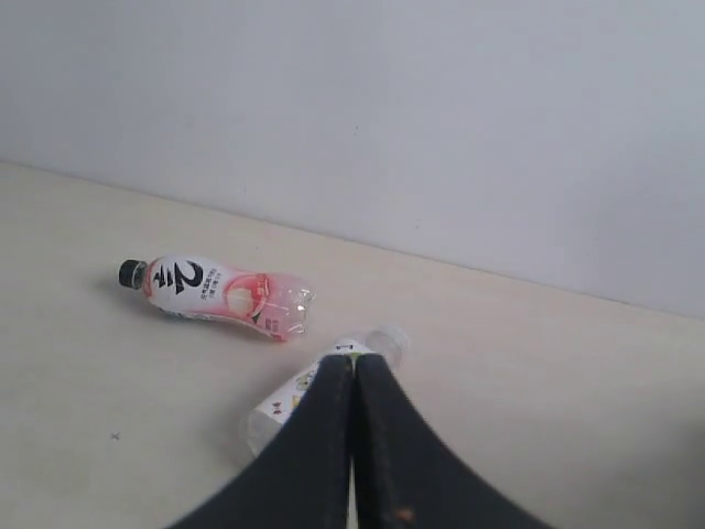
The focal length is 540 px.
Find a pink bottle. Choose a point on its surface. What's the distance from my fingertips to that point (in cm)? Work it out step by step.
Where the fingertips would meet: at (357, 396), depth ≈ 12.0 cm
Pink bottle: at (187, 285), depth ≈ 54.7 cm
Ahead = object depth − fingertip depth = 54.7 − 12.0 = 42.7 cm
Right of the fingertips ≈ -16.5 cm
Down from the fingertips ≈ 0.9 cm
Total distance = √(ahead² + right² + down²) = √(42.7² + (-16.5)² + 0.9²) = 45.8 cm
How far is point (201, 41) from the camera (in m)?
0.666
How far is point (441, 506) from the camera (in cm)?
6.5
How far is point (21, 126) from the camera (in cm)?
82.6
